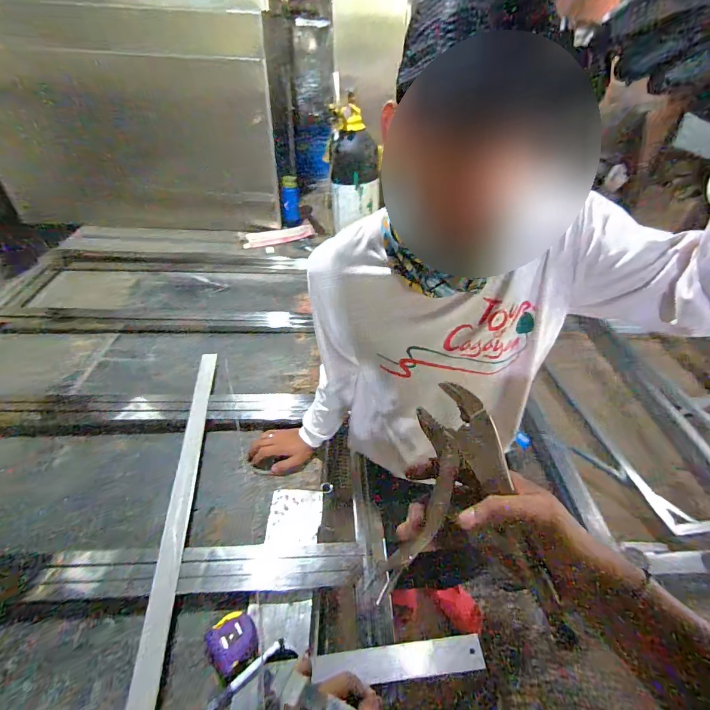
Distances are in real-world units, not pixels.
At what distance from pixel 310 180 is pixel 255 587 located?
6.740ft

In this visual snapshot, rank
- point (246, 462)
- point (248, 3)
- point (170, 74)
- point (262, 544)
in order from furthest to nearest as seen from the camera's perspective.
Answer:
point (170, 74) > point (248, 3) > point (246, 462) > point (262, 544)

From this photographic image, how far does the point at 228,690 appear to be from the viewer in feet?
1.861

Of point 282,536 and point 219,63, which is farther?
point 219,63

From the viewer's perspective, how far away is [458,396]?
33.1 centimetres

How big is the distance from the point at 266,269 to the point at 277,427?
100.9 cm

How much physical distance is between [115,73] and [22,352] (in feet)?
3.579

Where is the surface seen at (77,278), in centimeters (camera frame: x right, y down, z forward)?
(-102.5, -28.3, 139.1)

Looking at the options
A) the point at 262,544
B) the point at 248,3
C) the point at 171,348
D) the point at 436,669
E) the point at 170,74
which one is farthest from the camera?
the point at 170,74

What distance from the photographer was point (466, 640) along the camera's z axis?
595 mm

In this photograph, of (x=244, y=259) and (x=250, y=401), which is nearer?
(x=250, y=401)

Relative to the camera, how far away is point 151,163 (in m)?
1.613

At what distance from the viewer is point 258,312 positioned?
142.9 cm

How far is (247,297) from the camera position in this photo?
1418mm

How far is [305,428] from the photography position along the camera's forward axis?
0.916 metres

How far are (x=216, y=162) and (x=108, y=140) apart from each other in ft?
1.350

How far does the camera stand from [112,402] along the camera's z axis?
1003 mm

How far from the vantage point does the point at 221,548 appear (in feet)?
2.410

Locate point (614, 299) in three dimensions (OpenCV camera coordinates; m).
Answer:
(0.356, -0.076, 0.516)

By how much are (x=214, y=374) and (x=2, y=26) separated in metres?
1.609

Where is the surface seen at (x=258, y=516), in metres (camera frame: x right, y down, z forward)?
(-0.204, 0.340, 0.791)

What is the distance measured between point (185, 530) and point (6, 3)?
197.3 centimetres

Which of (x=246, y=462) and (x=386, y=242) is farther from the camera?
(x=246, y=462)
